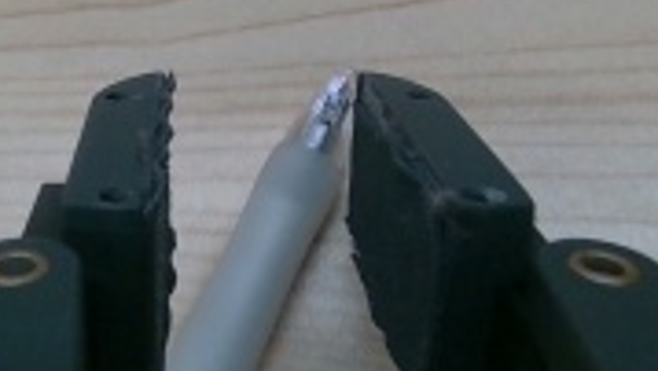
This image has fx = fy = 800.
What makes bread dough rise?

Gas produced by yeast

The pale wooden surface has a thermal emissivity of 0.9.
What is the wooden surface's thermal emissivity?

The wooden surface's thermal emissivity is 0.9.

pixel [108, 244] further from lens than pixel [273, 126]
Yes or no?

No.

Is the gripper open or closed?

The gripper is open.

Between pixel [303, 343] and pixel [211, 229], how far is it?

0.9 in.

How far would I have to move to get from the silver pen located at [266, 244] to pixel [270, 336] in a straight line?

0.5 in.

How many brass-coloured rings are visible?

Two

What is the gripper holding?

Nothing

